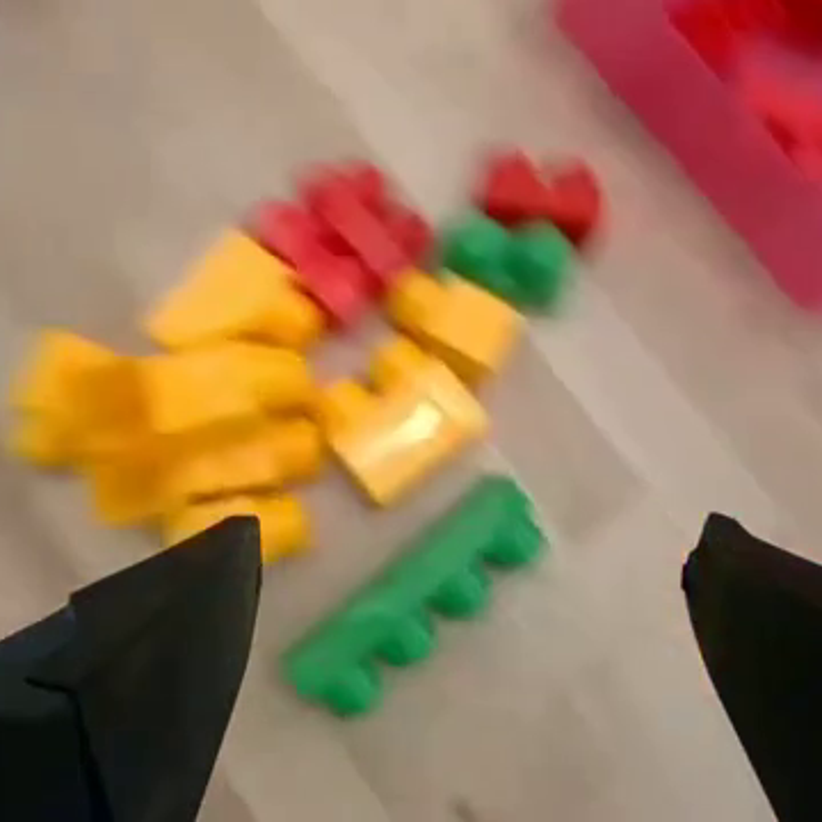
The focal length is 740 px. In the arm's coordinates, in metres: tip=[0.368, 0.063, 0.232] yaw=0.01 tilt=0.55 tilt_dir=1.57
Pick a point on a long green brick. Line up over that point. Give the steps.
Long green brick: at (407, 599)
Where the gripper would land: (430, 550)
Gap right in the image ≈ -0.010 m
Gap up in the image ≈ -0.021 m
Image right, in the arm's axes = (cos(yaw), sin(yaw)) = (cos(0.01), sin(0.01)) = (1.000, 0.010)
Image up, in the arm's axes = (-sin(yaw), cos(yaw)) = (-0.010, 1.000)
Move = gap right * image right + gap up * image up = -0.010 * (1.000, 0.010) + (-0.021) * (-0.010, 1.000) = (-0.010, -0.021) m
Target = tip + move = (0.368, 0.063) + (-0.010, -0.021) = (0.358, 0.042) m
Distance to move = sqrt((-0.010)^2 + (-0.021)^2) = 0.023 m
Lined up before the move (within 0.02 m)? 0.023 >= 0.02, so no
